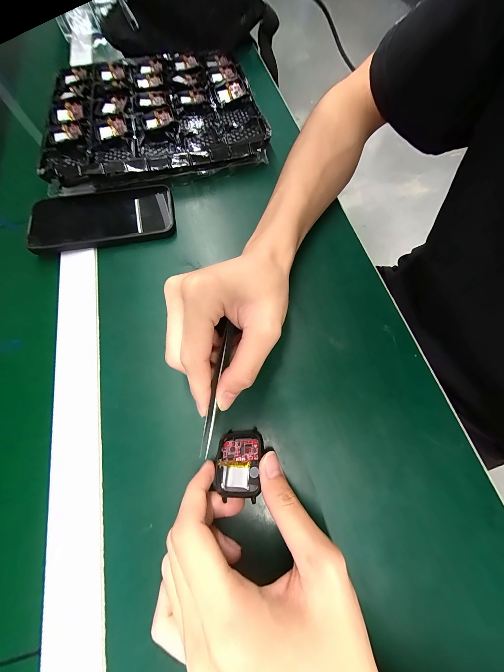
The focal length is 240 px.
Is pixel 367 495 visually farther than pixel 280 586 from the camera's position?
Yes

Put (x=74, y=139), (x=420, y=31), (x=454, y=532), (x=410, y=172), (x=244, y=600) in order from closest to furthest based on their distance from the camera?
(x=244, y=600), (x=454, y=532), (x=420, y=31), (x=74, y=139), (x=410, y=172)

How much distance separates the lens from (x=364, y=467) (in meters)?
0.187

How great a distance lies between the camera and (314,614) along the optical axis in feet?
0.398

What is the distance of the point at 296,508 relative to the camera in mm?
151

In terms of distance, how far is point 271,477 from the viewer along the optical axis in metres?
0.164

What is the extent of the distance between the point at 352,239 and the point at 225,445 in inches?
9.85

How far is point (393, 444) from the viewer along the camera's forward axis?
19.3 centimetres

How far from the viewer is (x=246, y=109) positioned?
0.332m

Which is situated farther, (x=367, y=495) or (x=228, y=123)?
(x=228, y=123)

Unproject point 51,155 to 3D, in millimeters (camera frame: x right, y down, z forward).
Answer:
(-255, -229, 300)

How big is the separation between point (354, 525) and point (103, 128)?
0.515 metres

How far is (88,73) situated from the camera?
0.367m

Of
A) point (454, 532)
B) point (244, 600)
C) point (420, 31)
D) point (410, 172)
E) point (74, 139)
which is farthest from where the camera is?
point (410, 172)

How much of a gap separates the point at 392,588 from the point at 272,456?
117 mm

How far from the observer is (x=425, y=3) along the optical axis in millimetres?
216

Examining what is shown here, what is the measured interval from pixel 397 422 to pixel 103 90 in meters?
0.579

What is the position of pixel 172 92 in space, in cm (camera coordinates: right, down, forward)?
(-11.4, -35.0, 33.9)

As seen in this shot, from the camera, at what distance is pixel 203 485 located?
16.0 centimetres

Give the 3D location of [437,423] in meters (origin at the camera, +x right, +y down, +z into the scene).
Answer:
(0.156, 0.074, 0.199)

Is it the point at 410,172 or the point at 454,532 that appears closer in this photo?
the point at 454,532

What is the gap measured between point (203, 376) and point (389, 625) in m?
0.199

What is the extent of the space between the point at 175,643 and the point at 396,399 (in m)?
0.222
